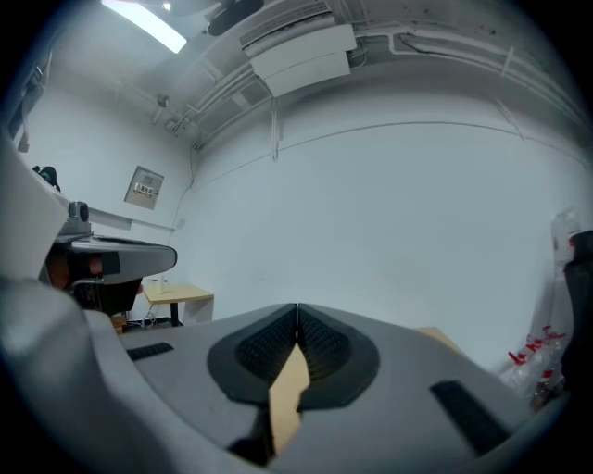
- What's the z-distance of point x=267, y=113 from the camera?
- Its depth is about 122.4 centimetres.
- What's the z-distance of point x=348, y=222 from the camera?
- Its depth is about 71.0 centimetres.
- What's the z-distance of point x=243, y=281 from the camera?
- Its depth is about 95.4 centimetres.
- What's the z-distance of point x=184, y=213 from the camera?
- Its depth is about 156.3 centimetres.
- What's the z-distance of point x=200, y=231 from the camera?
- Its depth is about 132.7 centimetres.
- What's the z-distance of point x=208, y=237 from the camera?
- Its depth is about 123.5 centimetres.
